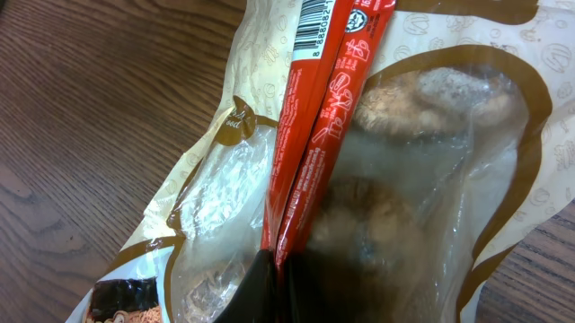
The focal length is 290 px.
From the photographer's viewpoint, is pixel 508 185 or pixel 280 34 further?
pixel 280 34

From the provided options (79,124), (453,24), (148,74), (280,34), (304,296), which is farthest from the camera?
(79,124)

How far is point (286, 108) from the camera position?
0.098 meters

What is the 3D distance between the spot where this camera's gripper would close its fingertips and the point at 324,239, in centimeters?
1.7

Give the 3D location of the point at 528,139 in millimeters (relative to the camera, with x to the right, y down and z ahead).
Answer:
(76, -7, 90)

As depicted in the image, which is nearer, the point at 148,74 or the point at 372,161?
the point at 372,161

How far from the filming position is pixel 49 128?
20.7 cm

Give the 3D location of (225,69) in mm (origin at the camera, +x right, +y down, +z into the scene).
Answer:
(-30, -47, 150)

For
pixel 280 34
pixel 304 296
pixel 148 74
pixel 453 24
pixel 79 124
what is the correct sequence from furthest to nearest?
pixel 79 124 > pixel 148 74 > pixel 280 34 > pixel 453 24 > pixel 304 296

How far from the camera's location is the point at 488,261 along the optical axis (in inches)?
3.73

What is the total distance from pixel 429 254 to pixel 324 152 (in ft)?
0.159

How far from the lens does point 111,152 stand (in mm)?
178

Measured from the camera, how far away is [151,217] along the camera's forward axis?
0.435 feet

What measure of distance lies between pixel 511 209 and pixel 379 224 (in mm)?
42

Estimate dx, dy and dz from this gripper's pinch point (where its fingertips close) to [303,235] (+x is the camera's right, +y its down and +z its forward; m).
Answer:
(0.006, -0.011, -0.003)

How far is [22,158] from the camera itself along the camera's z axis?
21.7cm

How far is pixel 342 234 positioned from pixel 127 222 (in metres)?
0.129

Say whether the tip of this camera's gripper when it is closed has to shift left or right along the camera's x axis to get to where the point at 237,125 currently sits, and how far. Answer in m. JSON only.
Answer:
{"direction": "left", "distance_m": 0.020}

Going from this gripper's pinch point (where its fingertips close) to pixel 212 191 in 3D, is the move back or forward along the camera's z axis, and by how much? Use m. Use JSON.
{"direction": "forward", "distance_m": 0.029}

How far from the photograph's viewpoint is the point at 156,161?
0.163 metres

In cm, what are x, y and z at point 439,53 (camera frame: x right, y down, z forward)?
(4.8, -3.4, 9.0)

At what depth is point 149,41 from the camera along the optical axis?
177 mm

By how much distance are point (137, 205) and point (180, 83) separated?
0.073 metres

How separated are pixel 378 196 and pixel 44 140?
233mm

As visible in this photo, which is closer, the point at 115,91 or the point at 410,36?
the point at 410,36

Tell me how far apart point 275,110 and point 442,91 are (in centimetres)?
5.9

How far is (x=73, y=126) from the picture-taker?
0.645 feet
